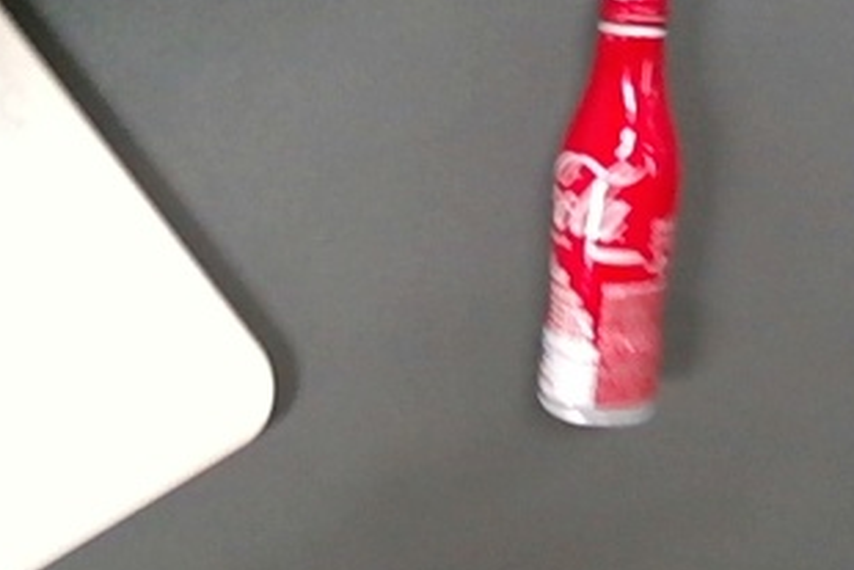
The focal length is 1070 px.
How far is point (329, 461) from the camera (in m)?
0.520
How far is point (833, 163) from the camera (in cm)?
47.5
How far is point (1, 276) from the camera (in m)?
0.490
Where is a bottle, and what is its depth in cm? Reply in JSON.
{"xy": [612, 207], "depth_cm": 42.9}
